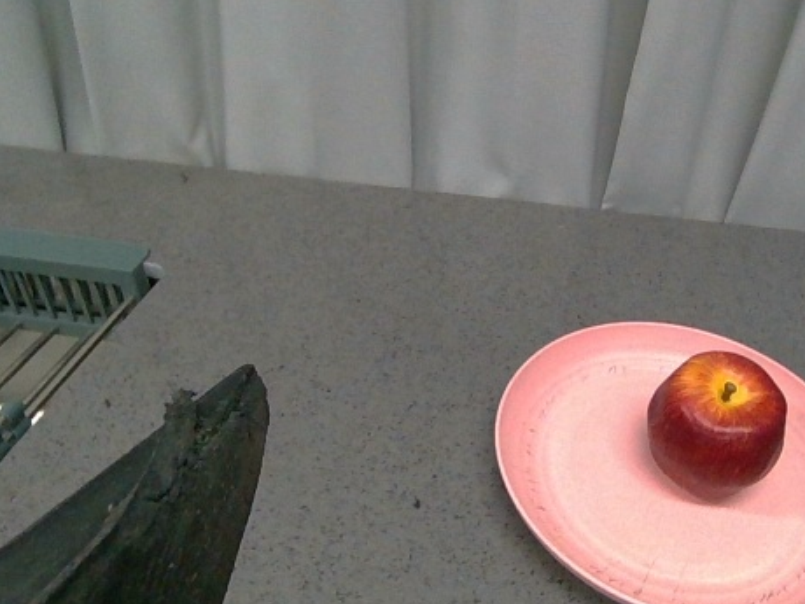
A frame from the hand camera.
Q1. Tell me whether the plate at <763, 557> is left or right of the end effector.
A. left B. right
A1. B

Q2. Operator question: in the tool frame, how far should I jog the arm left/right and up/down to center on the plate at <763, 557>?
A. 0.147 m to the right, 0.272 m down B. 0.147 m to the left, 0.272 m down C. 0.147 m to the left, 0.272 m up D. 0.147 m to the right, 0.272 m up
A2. A

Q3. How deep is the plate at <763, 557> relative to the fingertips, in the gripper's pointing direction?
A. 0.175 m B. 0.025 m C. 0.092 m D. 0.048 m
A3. A

